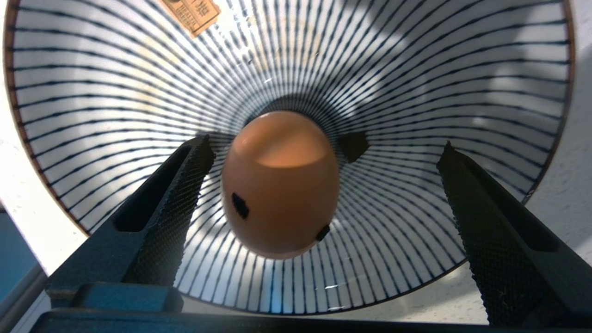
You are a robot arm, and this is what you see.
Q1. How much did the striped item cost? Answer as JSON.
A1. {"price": null, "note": "can't tell from the photo"}

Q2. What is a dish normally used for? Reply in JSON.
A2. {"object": "dish", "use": "holding or serving food"}

Q3. Say the depth of the point at 348,236. Roughly is fine. Write numbers in words.
A3. Sixteen centimetres.

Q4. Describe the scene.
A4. A brown, egg-shaped object with a few dark marks rests in a round white dish with dark radiating stripes. Dark gripper fingers reach in from the left and right, and a small tan piece with markings is near the top of the dish.

Q5. If I'm looking through this camera, how far away is the egg at 280,185? Roughly is fine. Write numbers in words.
A5. Ten centimetres.

Q6. From the camera's point of view, how much farther is the point at 155,83 than the point at 114,248? Roughly is fine. Write numbers in words.
A6. Five centimetres.

Q7. Is the point at 23,109 or the point at 570,314 the nearer one?
A7. The point at 570,314.

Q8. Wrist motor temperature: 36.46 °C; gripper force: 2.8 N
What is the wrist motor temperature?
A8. 36.46 °C

